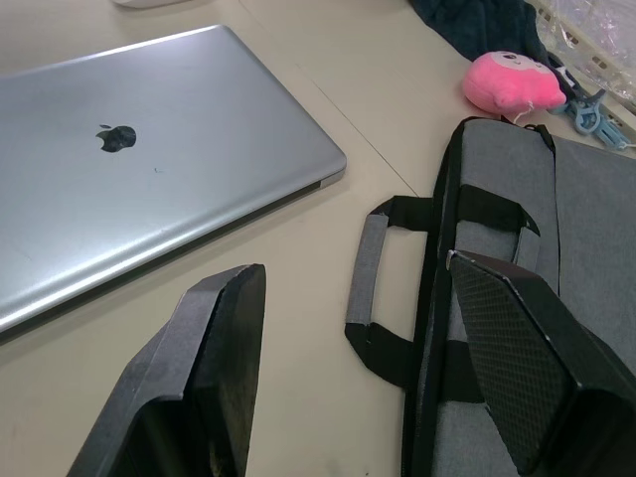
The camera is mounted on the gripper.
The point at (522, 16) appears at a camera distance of 18 in.
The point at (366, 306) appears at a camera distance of 11 in.
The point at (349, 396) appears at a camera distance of 10 in.
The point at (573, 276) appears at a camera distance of 11 in.
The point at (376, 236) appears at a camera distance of 12 in.
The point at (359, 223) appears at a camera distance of 13 in.
